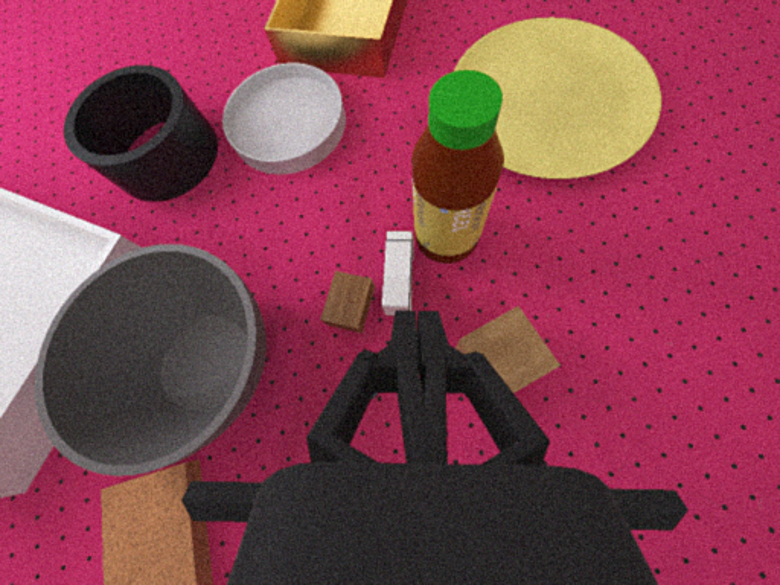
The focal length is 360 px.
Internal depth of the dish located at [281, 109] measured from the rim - 1.2 centimeters
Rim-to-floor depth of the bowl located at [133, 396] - 5.7 centimeters
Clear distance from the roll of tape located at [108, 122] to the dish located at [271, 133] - 1.3 centimeters
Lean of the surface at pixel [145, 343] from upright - 35 deg
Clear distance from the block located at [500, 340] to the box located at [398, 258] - 3.7 centimeters
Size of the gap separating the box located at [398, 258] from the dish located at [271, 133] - 9.7 centimeters
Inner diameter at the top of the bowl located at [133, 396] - 11.4 centimeters
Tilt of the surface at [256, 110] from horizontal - 0 deg
